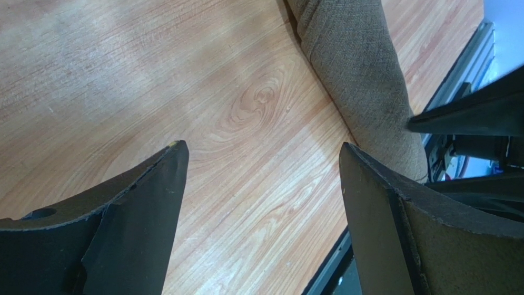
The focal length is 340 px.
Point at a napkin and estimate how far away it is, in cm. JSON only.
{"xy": [351, 49], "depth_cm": 24.2}
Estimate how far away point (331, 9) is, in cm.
22.3
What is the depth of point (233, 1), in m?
0.196
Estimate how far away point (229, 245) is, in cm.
21.2
